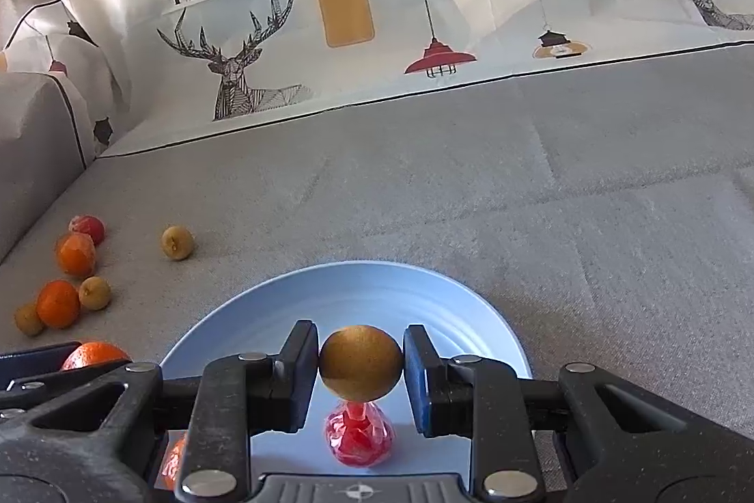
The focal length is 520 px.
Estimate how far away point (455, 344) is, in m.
0.255
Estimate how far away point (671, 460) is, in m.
0.054
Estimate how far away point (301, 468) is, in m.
0.224
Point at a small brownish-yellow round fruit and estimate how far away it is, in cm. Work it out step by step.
Pixel: (360, 356)
Endpoints: (360, 325), (360, 402)
Apparent size = 402 - 325 = 77 px
Real size ~ 2.0 cm
Distance from the camera = focal length * real size / apparent size = 520 * 2.0 / 77 = 13.5 cm
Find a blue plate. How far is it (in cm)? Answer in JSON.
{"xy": [391, 298], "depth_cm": 28.7}
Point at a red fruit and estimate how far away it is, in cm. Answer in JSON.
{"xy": [83, 223], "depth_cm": 42.6}
